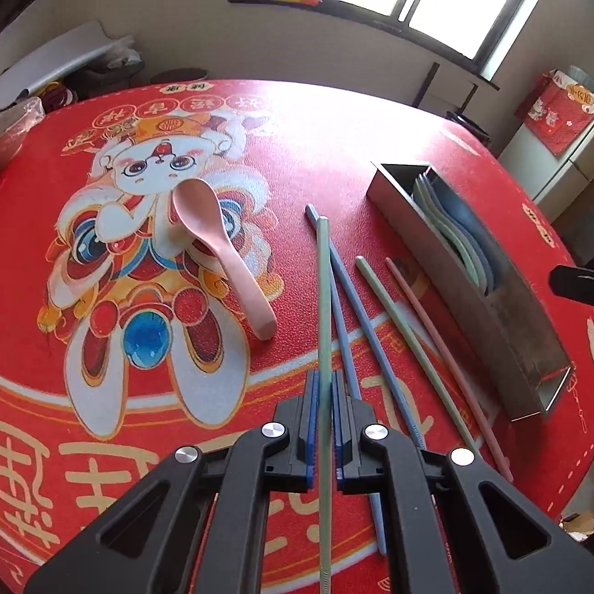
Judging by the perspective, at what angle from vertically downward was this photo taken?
around 33°
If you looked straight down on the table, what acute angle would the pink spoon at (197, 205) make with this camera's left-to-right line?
around 53°
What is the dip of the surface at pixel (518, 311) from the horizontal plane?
around 84°
